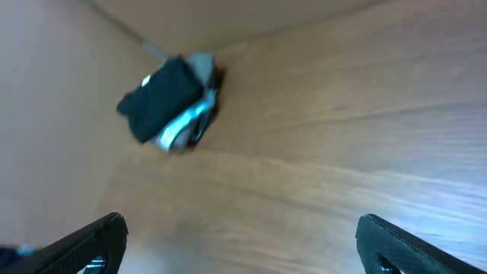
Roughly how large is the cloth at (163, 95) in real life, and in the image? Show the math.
Real span ~ 22.3 cm
Opposite edges: (129, 124), (192, 72)
Apparent span = sqrt((192 - 129)**2 + (124 - 72)**2) = 82 px
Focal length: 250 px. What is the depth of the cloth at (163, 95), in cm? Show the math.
Distance = focal length * real span / apparent span = 250 * 22.3 / 82 = 68.0 cm
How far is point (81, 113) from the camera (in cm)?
88.0
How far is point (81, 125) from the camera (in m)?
0.883
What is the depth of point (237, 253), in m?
0.472
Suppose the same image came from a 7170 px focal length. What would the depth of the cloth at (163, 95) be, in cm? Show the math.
Distance = focal length * real span / apparent span = 7170 * 22.3 / 82 = 1949.9 cm
